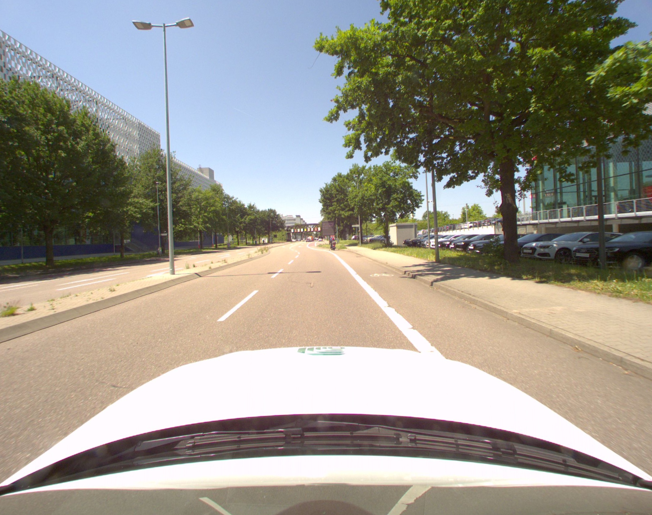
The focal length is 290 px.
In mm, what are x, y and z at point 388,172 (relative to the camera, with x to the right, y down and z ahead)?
(6456, -8673, 29920)

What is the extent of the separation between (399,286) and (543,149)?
6493mm

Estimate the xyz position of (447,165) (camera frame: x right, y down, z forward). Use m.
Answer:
(5.10, -3.83, 12.17)

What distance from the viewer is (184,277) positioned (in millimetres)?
10974

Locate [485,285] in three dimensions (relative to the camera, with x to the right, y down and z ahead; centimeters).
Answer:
(414, 71, 783)

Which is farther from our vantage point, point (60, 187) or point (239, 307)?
point (60, 187)

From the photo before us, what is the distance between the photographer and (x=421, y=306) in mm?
6490

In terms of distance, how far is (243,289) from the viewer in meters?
8.97

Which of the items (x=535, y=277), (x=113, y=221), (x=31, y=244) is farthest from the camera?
(x=31, y=244)

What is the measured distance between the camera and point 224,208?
6281cm

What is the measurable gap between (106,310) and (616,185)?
214 ft

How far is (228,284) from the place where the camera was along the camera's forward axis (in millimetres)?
9864

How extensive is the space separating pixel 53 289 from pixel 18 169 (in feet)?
60.9

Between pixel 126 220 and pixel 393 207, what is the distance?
3366 cm

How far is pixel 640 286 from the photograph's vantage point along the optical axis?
6330 mm

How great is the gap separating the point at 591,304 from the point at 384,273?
7.10 m

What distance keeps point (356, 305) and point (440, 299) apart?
2.08 meters

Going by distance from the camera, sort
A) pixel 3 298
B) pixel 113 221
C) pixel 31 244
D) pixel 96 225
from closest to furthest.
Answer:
pixel 3 298
pixel 113 221
pixel 96 225
pixel 31 244

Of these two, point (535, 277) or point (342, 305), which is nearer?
point (342, 305)

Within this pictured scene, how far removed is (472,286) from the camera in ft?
25.7

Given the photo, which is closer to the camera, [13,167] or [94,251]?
[13,167]

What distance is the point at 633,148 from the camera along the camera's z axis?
804 centimetres

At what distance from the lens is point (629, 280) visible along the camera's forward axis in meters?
6.93
